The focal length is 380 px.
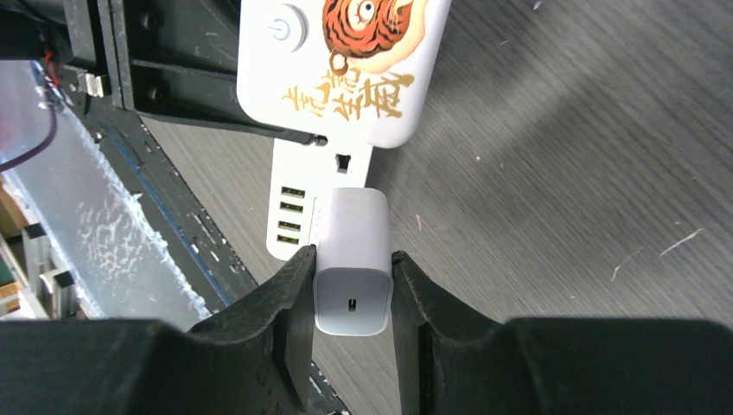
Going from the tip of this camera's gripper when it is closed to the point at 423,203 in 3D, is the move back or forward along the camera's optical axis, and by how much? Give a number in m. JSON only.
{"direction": "forward", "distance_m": 0.057}

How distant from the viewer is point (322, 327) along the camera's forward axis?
5.55 inches

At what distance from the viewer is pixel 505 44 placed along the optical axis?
15.7cm

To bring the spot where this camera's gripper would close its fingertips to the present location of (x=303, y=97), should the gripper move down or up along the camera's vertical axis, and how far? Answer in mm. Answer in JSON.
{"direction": "up", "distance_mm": 52}

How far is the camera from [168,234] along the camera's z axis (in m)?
0.40

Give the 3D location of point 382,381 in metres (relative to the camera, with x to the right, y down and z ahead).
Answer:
(0.015, 0.125, 0.275)

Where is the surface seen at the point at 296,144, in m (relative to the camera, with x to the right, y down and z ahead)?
(-0.032, -0.033, 0.185)

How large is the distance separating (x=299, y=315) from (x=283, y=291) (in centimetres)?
1.2

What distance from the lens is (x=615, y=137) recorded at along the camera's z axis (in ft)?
0.48

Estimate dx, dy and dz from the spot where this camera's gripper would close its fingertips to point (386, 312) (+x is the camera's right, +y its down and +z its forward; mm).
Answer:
(12, 18, -14)

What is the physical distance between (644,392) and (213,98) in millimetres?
176

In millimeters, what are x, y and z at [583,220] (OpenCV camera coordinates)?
(96, 4, 161)

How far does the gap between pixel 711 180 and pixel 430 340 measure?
0.14 metres

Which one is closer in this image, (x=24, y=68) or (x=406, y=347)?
(x=406, y=347)

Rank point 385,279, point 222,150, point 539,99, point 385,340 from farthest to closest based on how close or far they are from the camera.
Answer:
point 222,150 → point 385,340 → point 539,99 → point 385,279

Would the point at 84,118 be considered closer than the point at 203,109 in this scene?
No

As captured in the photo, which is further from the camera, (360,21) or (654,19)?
(654,19)

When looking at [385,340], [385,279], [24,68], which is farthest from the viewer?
[24,68]

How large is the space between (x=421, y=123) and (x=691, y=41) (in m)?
0.10

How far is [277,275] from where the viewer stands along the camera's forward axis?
11.2 centimetres

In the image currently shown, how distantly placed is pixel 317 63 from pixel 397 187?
11.4 centimetres

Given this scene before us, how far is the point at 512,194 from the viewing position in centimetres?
17.6

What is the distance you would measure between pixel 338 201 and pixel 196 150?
22.4 centimetres

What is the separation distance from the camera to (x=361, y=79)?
0.11 meters

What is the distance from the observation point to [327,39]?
0.10 meters

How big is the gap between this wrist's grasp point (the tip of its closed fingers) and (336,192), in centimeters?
2.7

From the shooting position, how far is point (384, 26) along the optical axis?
10.1cm
